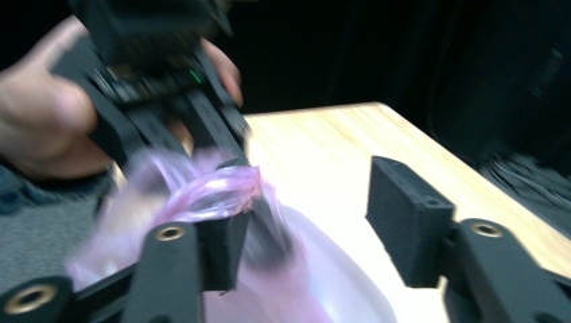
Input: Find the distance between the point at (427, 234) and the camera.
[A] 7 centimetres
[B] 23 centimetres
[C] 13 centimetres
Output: [A]
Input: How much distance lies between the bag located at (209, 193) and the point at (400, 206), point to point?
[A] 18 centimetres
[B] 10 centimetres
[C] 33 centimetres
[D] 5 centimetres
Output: [D]
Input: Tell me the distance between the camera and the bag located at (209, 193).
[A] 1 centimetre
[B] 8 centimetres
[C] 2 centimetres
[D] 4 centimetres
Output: [B]
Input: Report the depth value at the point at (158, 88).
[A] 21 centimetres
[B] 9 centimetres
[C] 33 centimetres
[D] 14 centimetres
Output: [D]
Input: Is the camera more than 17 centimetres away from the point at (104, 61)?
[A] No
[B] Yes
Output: [A]
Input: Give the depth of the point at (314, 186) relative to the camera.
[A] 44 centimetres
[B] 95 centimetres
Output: [A]
